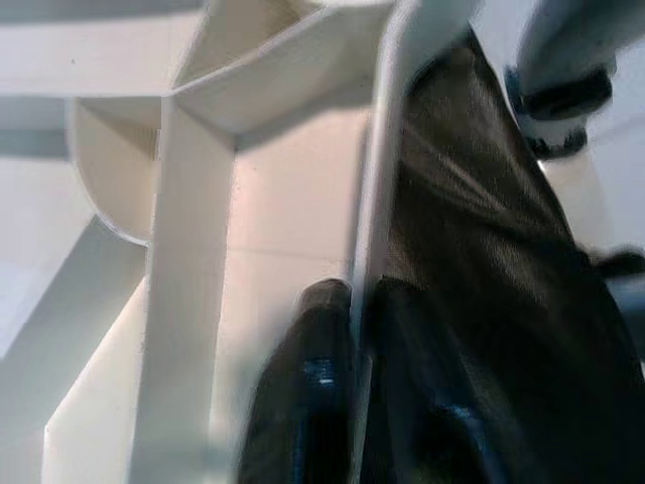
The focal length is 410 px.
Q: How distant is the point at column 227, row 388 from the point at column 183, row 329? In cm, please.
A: approximately 2.4 cm
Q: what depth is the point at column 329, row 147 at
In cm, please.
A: approximately 13.0 cm
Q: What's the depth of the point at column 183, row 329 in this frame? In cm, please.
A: approximately 12.5 cm
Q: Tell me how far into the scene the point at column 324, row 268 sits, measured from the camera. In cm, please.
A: approximately 12.4 cm
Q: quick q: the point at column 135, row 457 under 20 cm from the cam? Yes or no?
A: yes
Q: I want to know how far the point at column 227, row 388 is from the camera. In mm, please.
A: approximately 131 mm
